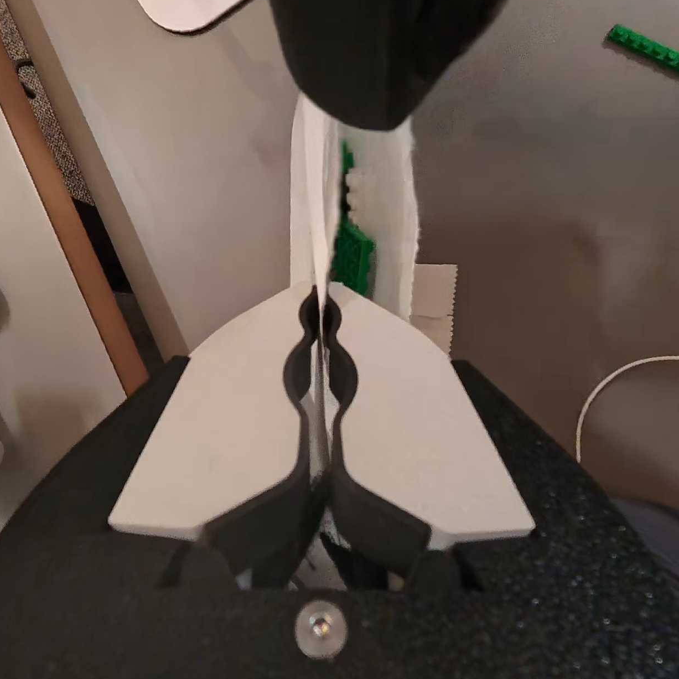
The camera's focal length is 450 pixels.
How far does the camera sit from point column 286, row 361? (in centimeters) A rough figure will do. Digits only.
9
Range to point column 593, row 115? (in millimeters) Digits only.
267
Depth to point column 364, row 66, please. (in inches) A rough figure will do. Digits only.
2
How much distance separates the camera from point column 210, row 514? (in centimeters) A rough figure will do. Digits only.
7
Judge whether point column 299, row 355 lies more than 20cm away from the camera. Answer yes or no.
no
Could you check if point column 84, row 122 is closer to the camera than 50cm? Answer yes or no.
yes
